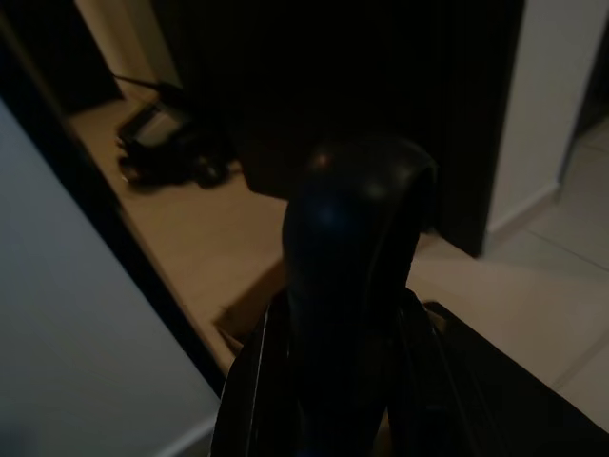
The spot at pixel column 580, row 296 or the spot at pixel column 171, row 369: which one is nearer the camera? spot at pixel column 171, row 369
How far is the spot at pixel column 143, row 319 from where the picture was taken? Use inches. Digits only. 23.4
Please determine whether the spot at pixel column 577, row 257 is closer to the camera than the spot at pixel column 154, row 332. Write 1 for yes and 0 for no. 0
Give the depth of the spot at pixel column 545, row 109 relative to the camera. Use inches. Digits only. 36.8
distance camera the spot at pixel column 558, row 106
Use inches. Digits only. 37.6
Roughly how far is the spot at pixel column 154, row 332 from the spot at pixel column 143, row 319 in the actual scene? Use inches. Digits only. 1.5
